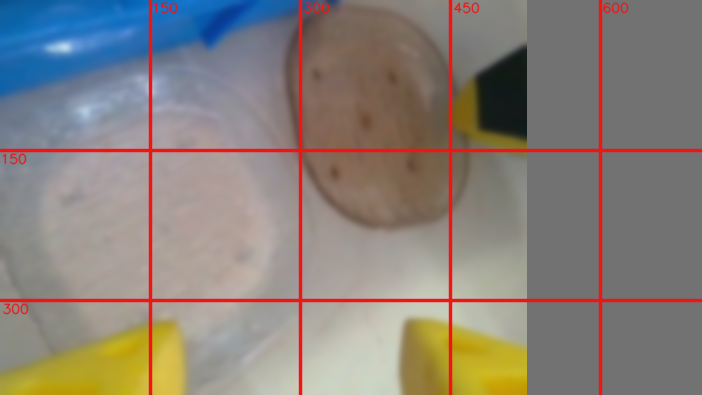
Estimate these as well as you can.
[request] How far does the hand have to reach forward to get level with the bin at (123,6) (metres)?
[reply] About 0.101 m.
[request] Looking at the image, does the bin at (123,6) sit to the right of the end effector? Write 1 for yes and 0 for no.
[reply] 0
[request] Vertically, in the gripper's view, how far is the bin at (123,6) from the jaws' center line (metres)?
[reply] Up 0.041 m.
